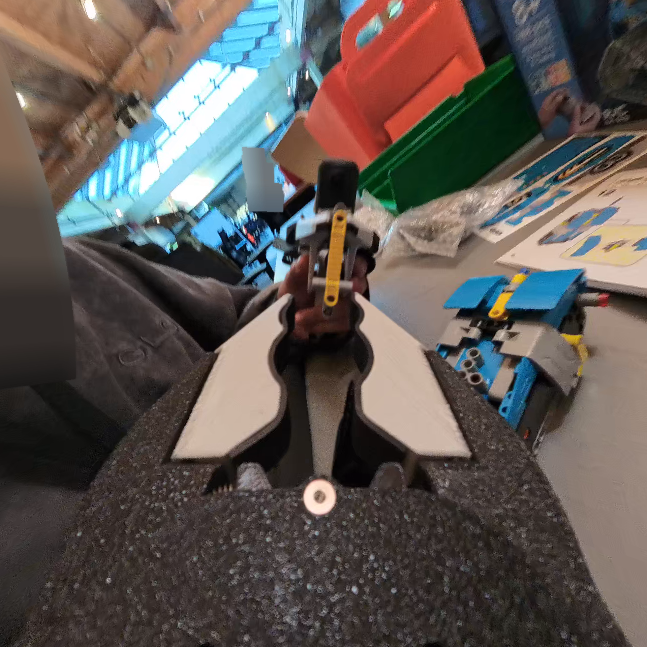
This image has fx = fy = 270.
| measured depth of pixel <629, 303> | 0.17 metres |
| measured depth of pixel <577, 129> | 0.34 metres |
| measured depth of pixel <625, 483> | 0.12 metres |
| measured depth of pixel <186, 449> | 0.06 metres |
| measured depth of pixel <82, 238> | 0.33 metres |
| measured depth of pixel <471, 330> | 0.17 metres |
